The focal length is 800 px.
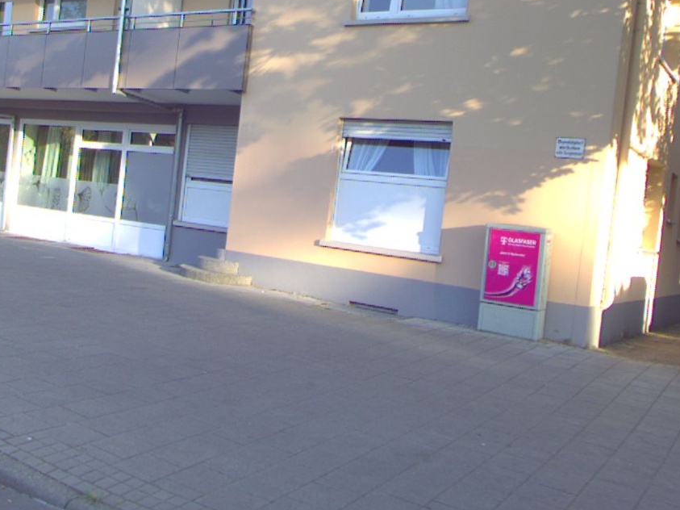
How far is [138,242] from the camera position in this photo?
15.9 m

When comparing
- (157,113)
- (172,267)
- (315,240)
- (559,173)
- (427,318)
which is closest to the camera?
(559,173)

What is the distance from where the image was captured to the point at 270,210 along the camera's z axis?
12.4 m

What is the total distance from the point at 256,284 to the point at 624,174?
215 inches

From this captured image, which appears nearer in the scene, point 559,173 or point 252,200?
point 559,173

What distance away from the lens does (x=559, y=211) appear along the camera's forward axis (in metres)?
10.4

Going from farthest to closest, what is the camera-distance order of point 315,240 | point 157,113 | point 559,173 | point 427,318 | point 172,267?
1. point 157,113
2. point 172,267
3. point 315,240
4. point 427,318
5. point 559,173

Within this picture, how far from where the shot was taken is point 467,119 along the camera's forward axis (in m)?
10.9

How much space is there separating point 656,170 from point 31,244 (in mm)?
11807

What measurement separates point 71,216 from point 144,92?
13.5 ft

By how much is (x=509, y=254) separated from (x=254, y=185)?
14.1 feet

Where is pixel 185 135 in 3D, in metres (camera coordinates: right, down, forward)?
(-3.01, -2.23, 15.11)

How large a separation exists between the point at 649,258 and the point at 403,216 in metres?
4.50

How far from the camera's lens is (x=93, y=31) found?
16.4m

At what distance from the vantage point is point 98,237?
1649 cm

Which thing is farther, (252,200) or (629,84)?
(252,200)

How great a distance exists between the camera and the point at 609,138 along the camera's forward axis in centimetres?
1010

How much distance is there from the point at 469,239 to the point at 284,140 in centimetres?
330

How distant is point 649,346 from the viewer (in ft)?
39.1

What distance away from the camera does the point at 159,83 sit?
1340 cm

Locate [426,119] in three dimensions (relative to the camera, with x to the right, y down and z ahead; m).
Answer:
(1.17, -1.82, 11.22)

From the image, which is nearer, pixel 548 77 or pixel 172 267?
pixel 548 77

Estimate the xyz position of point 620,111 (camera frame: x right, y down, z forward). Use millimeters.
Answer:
(3429, -1717, 10324)
